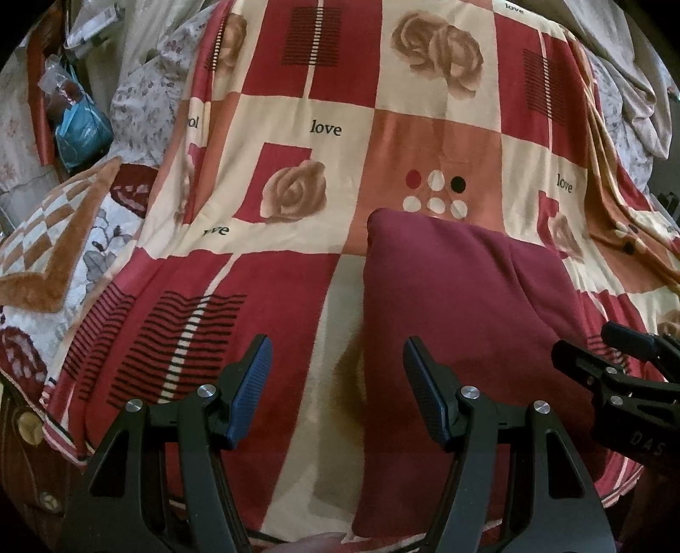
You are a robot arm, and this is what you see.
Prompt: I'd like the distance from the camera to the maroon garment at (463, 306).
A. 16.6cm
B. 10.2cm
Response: A.

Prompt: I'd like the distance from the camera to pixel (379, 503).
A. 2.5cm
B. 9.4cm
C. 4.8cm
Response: B.

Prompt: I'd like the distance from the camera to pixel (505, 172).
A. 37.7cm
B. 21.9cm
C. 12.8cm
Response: A.

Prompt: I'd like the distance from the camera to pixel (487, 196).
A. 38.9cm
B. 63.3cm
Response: A.

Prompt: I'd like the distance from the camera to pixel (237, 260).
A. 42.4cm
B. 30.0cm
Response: B.

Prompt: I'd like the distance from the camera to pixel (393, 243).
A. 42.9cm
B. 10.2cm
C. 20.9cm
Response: C.

